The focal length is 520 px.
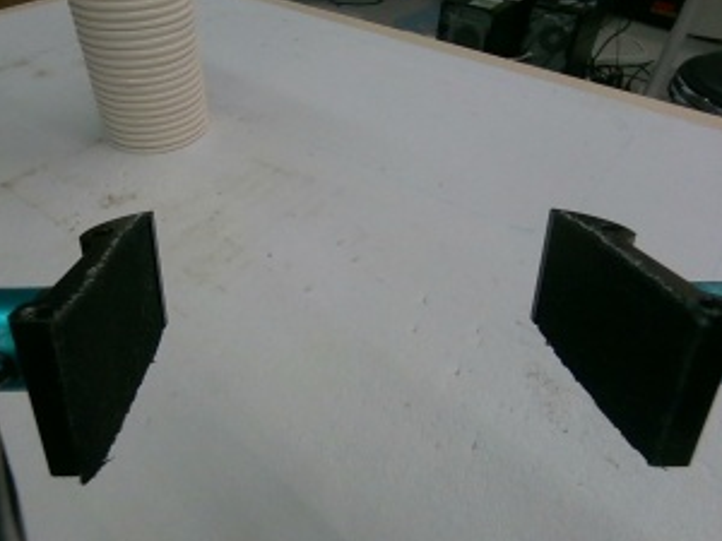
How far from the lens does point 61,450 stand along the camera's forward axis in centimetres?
7.2

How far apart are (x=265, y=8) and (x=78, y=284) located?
1.844 feet

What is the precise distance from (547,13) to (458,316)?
1.64 metres

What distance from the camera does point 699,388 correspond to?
0.08 metres

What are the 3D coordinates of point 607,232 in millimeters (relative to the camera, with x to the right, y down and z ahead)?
(46, -7, 102)

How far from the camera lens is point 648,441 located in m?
0.09

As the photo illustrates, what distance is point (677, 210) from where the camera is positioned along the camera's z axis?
319mm

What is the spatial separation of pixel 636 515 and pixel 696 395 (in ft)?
0.43

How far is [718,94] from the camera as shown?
3.102ft

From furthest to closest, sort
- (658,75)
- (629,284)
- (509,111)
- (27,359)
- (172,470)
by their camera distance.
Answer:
(658,75) > (509,111) > (172,470) > (629,284) > (27,359)

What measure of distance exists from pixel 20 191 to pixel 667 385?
1.106 ft

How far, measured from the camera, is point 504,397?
0.22m

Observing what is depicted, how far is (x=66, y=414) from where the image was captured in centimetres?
7.0

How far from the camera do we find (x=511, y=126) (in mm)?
385

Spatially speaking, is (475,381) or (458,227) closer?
(475,381)

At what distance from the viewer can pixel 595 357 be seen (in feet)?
0.33

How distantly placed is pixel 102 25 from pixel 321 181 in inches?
6.08

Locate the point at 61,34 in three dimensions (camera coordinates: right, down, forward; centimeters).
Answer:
(-29.3, -23.2, 48.2)

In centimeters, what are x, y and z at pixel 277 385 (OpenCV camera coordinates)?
(-3.4, 4.7, 21.2)

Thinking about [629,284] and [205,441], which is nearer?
[629,284]

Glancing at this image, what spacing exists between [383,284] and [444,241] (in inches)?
1.89

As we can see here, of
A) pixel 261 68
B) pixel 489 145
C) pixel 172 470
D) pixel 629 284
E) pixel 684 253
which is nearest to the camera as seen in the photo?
pixel 629 284
